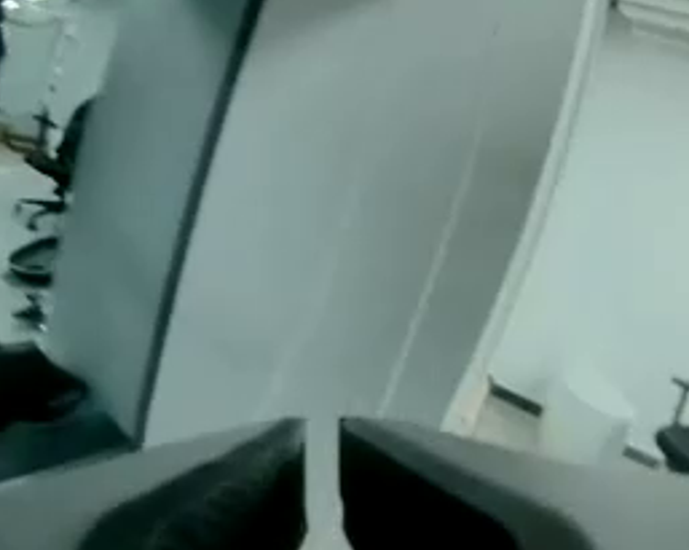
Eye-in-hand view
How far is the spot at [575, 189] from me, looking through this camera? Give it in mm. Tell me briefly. The camera is 2145 mm from the spot at [575, 189].
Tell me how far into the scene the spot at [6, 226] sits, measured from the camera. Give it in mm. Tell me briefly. Close to 1909 mm.
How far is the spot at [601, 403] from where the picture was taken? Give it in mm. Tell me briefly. Estimated at 1777 mm.
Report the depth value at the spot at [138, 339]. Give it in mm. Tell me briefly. Somewhere near 517 mm.
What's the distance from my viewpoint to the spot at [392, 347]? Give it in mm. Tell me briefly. 357 mm, roughly.
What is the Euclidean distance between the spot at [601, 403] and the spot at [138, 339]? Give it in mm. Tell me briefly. Best guess: 2045 mm.
